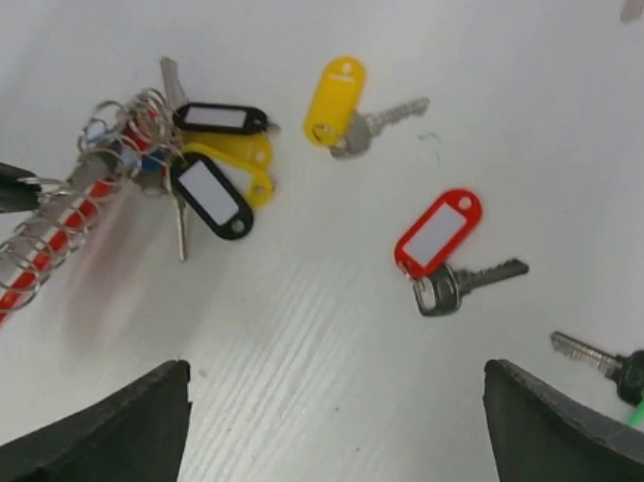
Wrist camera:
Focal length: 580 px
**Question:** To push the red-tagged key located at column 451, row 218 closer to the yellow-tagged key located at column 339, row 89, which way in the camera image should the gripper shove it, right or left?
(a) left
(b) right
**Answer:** (a)

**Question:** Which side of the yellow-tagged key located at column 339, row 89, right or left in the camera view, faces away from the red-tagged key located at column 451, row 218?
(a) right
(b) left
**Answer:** (b)

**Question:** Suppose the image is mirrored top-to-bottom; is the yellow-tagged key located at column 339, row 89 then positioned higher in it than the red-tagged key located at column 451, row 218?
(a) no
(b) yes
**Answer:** (a)

